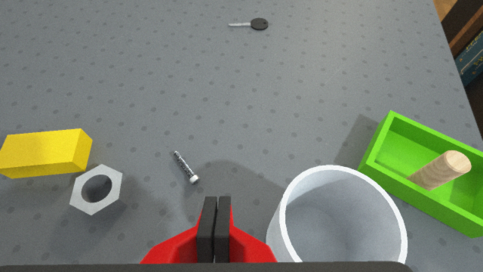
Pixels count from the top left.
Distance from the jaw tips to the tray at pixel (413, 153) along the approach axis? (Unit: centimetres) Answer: 11.8 centimetres
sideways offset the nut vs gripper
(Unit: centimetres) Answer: 11.8 centimetres to the left
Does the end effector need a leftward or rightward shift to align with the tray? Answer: right
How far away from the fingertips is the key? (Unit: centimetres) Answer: 30.2 centimetres
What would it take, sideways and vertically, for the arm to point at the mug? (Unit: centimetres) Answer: 9.1 centimetres to the right, 5.5 centimetres down
